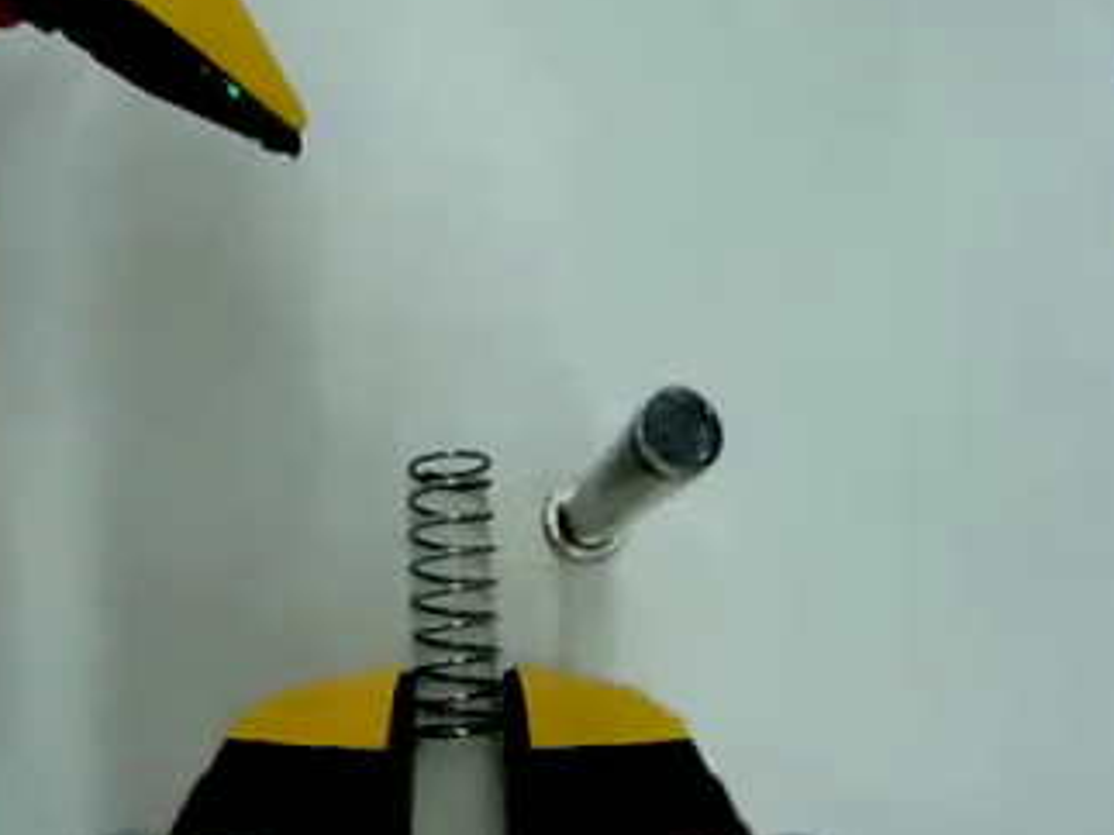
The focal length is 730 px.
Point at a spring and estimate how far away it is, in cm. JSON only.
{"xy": [453, 519], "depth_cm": 13.4}
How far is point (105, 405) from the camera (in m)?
0.140
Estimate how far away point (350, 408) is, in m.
0.143
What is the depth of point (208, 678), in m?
0.118
